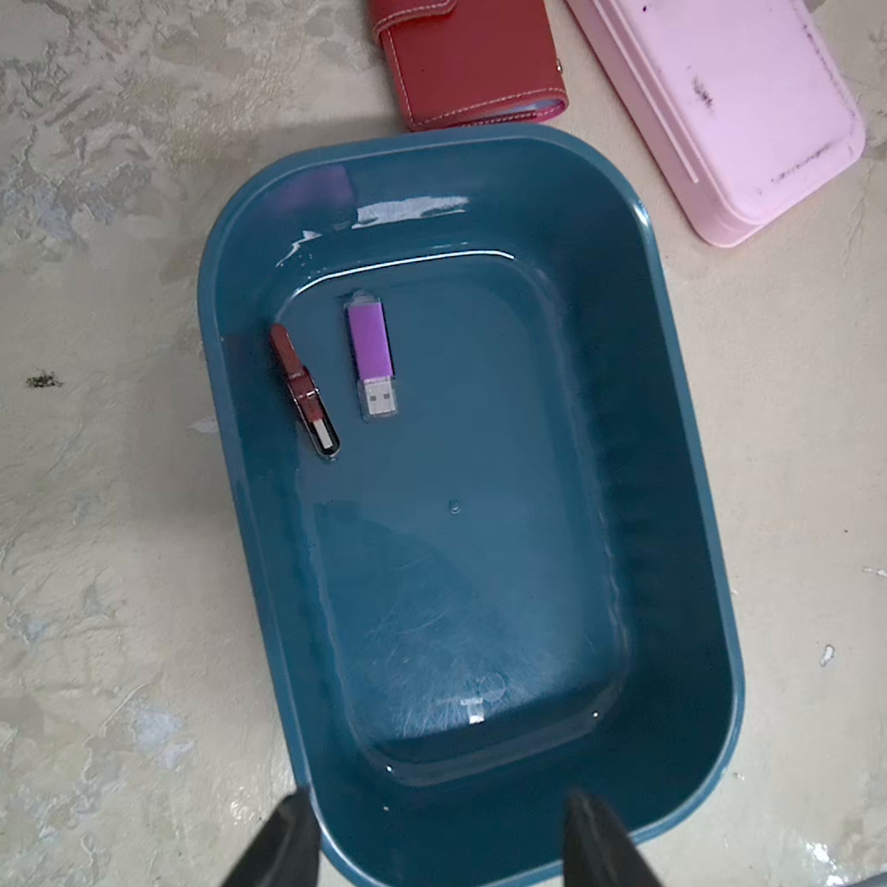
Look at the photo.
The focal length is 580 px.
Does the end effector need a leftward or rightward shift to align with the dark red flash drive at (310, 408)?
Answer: left
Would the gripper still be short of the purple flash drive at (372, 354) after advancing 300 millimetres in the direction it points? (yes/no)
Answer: no
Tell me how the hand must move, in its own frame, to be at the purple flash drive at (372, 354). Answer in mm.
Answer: left: 35 millimetres, up: 28 millimetres, forward: 186 millimetres
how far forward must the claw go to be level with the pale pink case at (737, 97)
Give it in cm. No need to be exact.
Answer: roughly 24 centimetres
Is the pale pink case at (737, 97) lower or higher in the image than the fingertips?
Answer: higher
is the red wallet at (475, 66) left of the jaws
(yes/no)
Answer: no
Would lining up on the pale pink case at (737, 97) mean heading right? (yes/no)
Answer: yes
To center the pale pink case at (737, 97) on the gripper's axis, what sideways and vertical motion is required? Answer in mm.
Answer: right: 128 millimetres, up: 123 millimetres
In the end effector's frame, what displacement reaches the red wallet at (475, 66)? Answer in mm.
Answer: right: 10 millimetres, up: 133 millimetres, forward: 242 millimetres
